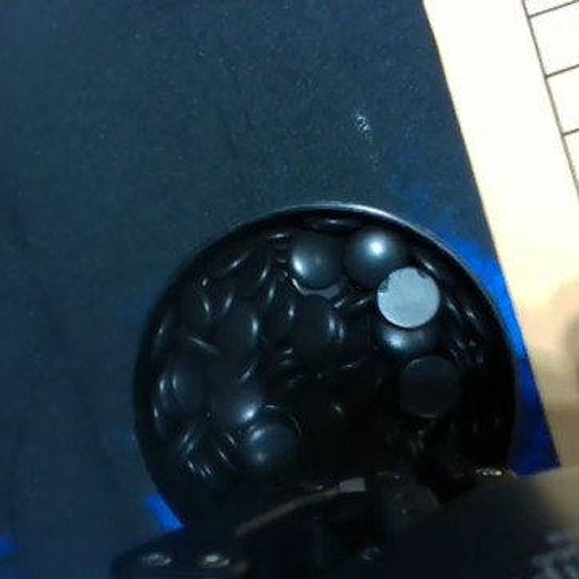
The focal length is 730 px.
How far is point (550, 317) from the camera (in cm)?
28.3
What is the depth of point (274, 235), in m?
0.25
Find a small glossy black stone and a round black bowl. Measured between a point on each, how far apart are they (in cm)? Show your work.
Small glossy black stone: at (316, 250), depth ≈ 24.7 cm
Round black bowl: at (283, 404), depth ≈ 25.4 cm
Gap in the image plane ≈ 5.5 cm
Depth gap = 25.4 - 24.7 = 0.7 cm
Straight-line distance = √(gap in the image plane² + depth gap²) = √(5.5² + 0.7²) = 5.5 cm
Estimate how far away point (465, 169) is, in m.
0.28
